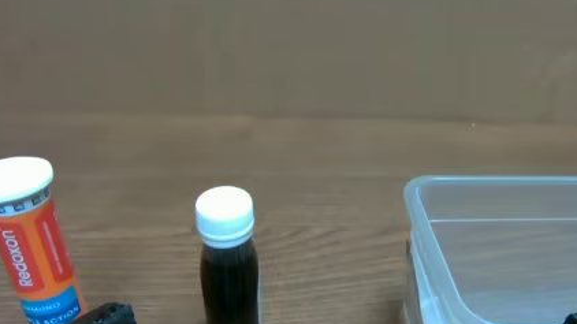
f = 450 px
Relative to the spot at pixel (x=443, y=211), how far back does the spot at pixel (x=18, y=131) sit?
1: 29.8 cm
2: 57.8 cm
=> 1
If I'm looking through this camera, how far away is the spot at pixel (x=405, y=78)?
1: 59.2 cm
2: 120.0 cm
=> 1
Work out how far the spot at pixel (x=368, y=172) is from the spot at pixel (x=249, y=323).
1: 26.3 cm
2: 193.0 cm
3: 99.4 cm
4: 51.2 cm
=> 1
